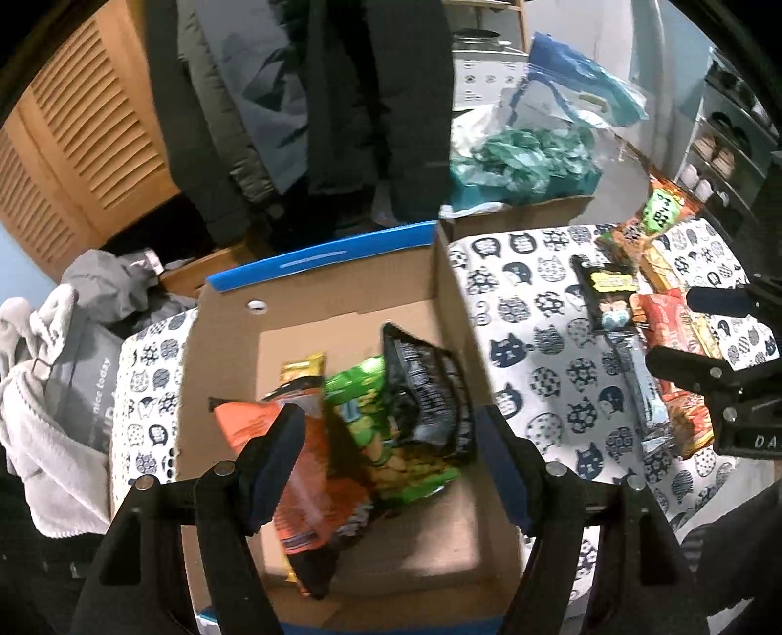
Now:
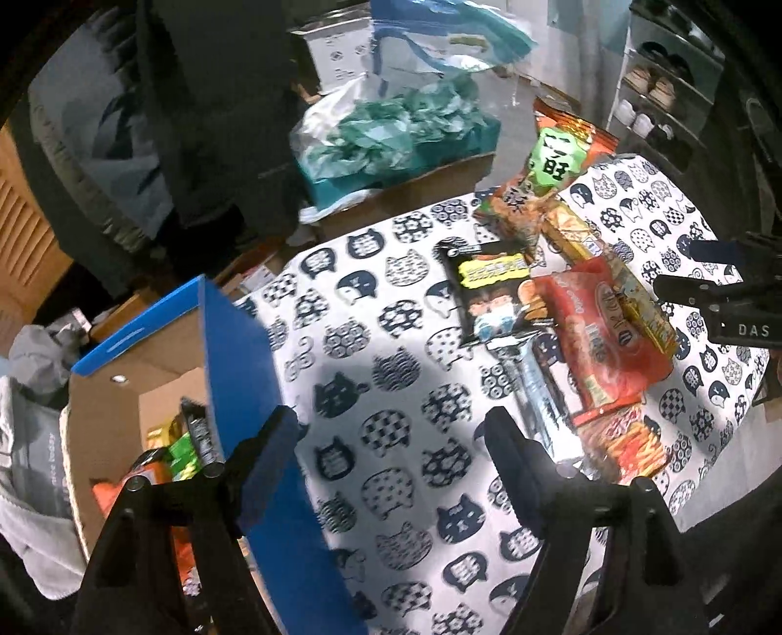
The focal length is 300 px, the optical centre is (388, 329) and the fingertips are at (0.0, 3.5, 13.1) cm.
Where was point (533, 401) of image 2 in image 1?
[639, 378]
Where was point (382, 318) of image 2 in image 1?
[537, 301]
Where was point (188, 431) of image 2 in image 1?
[372, 358]
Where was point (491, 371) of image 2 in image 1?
[607, 355]
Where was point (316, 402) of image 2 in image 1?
[492, 354]
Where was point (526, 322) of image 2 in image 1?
[632, 323]
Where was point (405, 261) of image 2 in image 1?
[550, 263]
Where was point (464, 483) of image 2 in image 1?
[592, 433]
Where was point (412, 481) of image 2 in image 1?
[561, 425]
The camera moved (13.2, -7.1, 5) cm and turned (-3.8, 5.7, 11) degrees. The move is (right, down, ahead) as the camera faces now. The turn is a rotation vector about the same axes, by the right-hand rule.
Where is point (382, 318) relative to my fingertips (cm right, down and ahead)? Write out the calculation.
In image 1: (537, 301)
Lens distortion: too large to triangulate
Depth ≈ 26.9 cm
Right of the camera = (x - centre x) * depth / focal length = (382 - 388) * 26.9 / 300 = -0.5 cm
Down from the camera = (y - centre y) * depth / focal length = (318 - 329) * 26.9 / 300 = -1.0 cm
Offset = (right, down, depth) - fingertips = (-0.5, -1.0, 26.9) - (0.0, 3.5, 13.1) = (-0.5, -4.5, 13.8) cm
Is that point where the fingertips would close? no
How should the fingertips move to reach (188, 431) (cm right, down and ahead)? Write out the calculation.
In image 1: (372, 358)
Lens distortion: too large to triangulate
Depth ≈ 18.0 cm
Right of the camera ≈ -15.1 cm
Down from the camera ≈ 7.7 cm
Offset = (right, down, depth) - fingertips = (-15.1, 7.7, 18.0) - (0.0, 3.5, 13.1) = (-15.1, 4.2, 4.9) cm
Is that point where the fingertips would close? no
